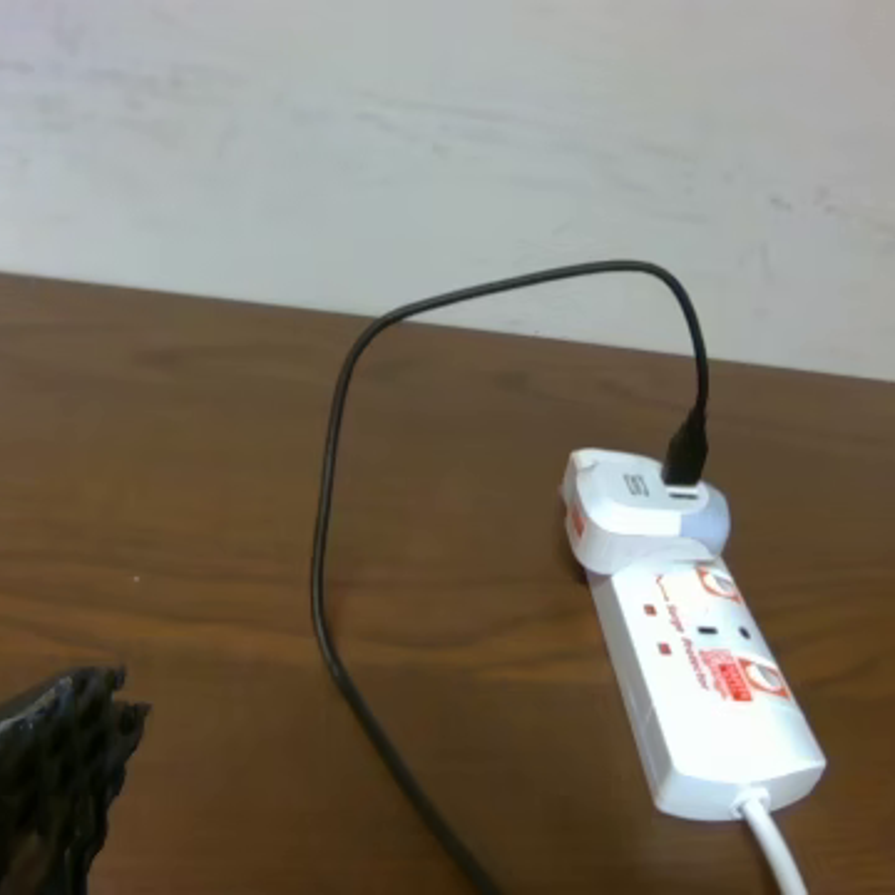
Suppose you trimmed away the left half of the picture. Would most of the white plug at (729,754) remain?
Yes
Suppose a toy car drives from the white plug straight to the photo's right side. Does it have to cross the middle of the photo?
No
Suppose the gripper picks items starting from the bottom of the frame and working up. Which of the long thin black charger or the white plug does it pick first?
The white plug
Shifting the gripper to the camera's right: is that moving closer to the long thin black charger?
Yes
